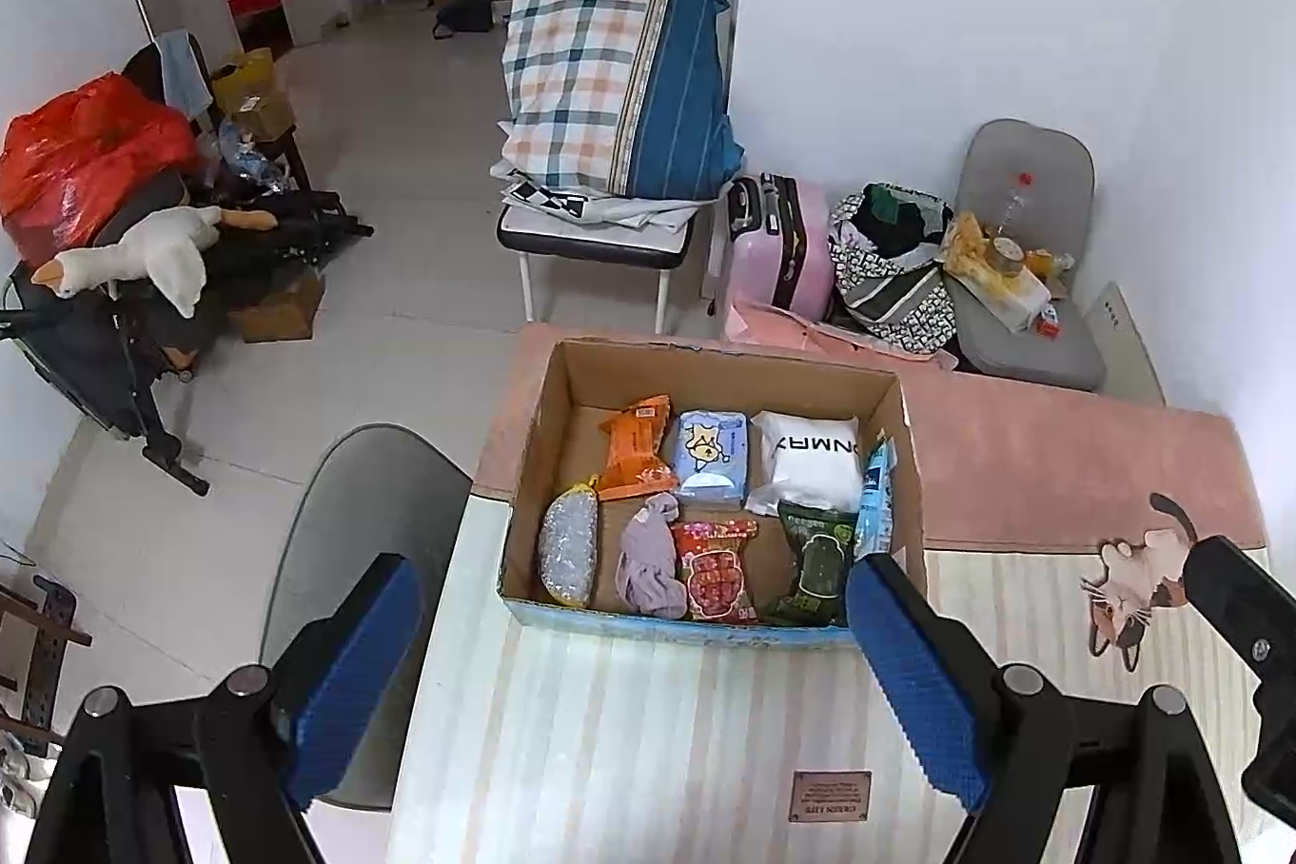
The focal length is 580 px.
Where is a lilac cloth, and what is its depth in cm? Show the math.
Position in the image: (644, 572)
Edge pixels: (618, 561), (676, 555)
Size in the image = sqrt((676 - 618)**2 + (561 - 555)**2) = 58 px
Physical size ~ 5.0 cm
Depth = focal length * physical size / size in the image = 580 * 5.0 / 58 = 50.0 cm
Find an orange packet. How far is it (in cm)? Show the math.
Position in the image: (634, 469)
Edge pixels: (629, 407), (637, 494)
Size in the image = sqrt((637 - 629)**2 + (494 - 407)**2) = 87 px
Physical size ~ 8.4 cm
Depth = focal length * physical size / size in the image = 580 * 8.4 / 87 = 56.0 cm
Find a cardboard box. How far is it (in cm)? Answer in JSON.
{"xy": [290, 306], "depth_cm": 155.2}
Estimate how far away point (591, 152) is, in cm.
115.1
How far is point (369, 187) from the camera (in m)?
2.063
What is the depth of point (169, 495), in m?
1.293
